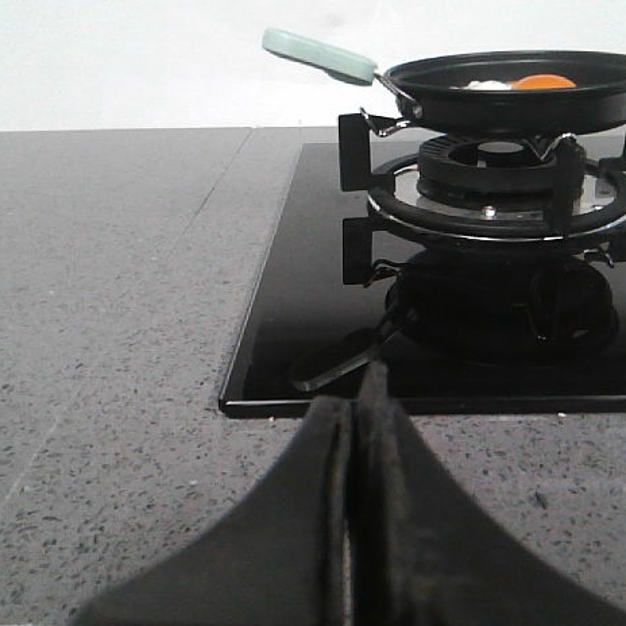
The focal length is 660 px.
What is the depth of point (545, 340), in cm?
28.2
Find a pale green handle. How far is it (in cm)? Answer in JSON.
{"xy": [319, 55], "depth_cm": 35.1}
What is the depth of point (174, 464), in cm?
22.2
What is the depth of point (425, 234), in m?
0.396
